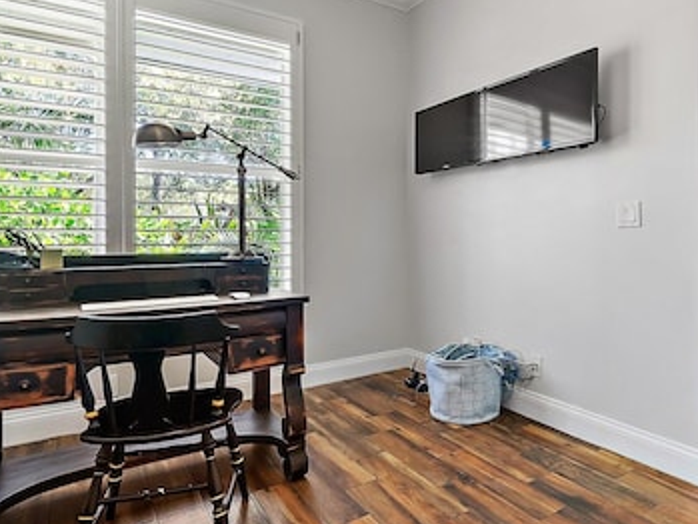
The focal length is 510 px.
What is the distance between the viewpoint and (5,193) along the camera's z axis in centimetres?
290

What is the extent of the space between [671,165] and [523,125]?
90 cm

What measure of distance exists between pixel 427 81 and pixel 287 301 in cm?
224

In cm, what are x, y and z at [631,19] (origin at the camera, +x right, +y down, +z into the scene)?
(132, -114, 211)

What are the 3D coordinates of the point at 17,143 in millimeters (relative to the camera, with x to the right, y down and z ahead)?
(-1579, -600, 2921)

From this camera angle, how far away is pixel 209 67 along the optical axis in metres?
3.28

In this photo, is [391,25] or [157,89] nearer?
[157,89]

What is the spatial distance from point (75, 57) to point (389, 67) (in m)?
1.96

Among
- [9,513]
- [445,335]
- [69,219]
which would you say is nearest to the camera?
[9,513]

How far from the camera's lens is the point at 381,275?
154 inches

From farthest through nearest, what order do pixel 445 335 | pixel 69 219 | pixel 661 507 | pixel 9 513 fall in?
pixel 445 335 > pixel 69 219 > pixel 9 513 > pixel 661 507

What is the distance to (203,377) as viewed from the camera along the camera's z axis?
340 cm

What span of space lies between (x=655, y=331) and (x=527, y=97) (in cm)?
141

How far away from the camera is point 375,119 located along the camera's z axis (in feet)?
12.5

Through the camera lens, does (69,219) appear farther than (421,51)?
No

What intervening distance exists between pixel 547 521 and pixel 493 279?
158 cm

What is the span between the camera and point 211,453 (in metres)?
1.79

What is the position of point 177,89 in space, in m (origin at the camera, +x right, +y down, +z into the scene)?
(-0.95, -1.01, 3.21)

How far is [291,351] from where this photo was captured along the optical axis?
2305mm

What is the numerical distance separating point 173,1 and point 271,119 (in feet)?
2.71

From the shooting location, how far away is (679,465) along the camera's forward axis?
1958mm

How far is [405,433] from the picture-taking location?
2.72 metres

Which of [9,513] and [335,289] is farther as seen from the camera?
[335,289]
